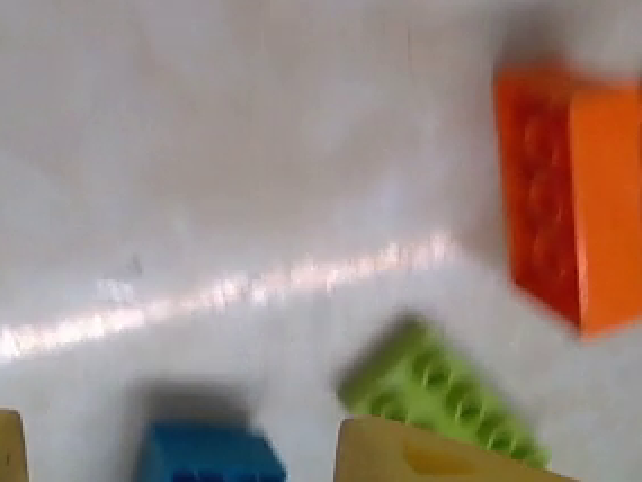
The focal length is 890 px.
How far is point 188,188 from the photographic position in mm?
216

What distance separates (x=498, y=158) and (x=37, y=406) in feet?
0.451

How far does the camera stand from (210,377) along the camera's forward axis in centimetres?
23.8

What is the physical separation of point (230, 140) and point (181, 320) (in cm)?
4.9

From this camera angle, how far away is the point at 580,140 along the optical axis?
0.216 meters

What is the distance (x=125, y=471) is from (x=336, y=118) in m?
0.109

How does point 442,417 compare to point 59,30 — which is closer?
point 59,30

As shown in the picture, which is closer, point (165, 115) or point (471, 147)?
point (165, 115)

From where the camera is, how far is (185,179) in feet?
0.705

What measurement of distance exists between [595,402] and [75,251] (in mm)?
170

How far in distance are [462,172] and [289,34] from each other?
6.4cm

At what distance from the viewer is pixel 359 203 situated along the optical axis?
0.236 metres

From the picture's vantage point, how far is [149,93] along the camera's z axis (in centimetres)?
20.3

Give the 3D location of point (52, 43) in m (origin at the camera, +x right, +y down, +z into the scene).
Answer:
(-0.060, -0.044, 0.190)

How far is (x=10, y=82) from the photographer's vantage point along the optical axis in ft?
0.623

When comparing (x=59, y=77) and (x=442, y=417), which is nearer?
(x=59, y=77)

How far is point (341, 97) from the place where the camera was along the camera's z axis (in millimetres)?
223

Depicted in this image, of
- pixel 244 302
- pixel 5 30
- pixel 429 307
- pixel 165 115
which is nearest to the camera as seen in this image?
pixel 5 30

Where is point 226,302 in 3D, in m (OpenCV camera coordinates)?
(-0.025, 0.016, 0.232)

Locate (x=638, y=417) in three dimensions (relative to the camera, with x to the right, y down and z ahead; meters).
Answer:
(0.097, 0.054, 0.303)

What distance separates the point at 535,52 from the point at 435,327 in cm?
8.0

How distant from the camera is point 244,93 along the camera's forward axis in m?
0.213

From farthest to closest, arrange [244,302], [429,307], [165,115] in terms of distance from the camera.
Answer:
1. [429,307]
2. [244,302]
3. [165,115]
